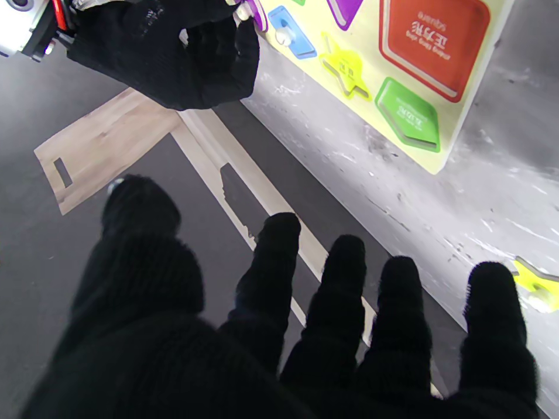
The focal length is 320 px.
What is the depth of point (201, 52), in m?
0.273
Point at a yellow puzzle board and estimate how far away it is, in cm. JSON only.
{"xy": [347, 40], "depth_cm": 17.3}
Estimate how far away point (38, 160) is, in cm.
59.0
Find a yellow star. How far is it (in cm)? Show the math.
Position in the image: (342, 62)
Opposite edges: (322, 35), (370, 100)
Apparent size = √((370 − 322)² + (100 − 35)²) = 81 px
Physical size ≈ 4.7 cm
Depth = focal length × physical size ÷ apparent size = 320 × 4.7 ÷ 81 = 18.6 cm
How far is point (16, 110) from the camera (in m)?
0.636
